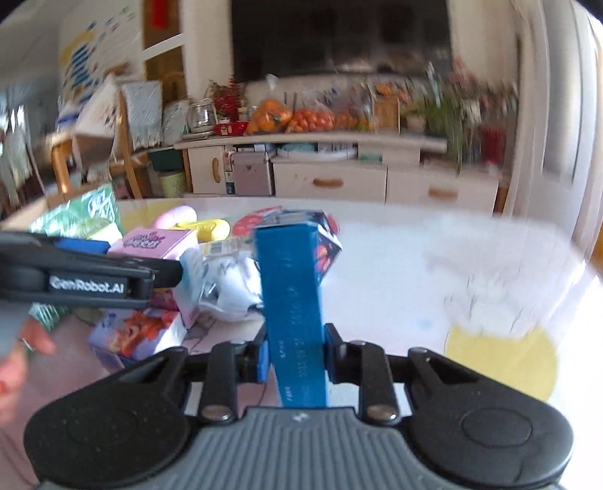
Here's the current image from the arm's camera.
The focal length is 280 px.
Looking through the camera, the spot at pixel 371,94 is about 113 centimetres away.
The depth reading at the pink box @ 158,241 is 20 centimetres.
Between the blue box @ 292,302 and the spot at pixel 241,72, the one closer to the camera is the blue box @ 292,302.
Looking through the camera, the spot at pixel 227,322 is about 21 centimetres away.
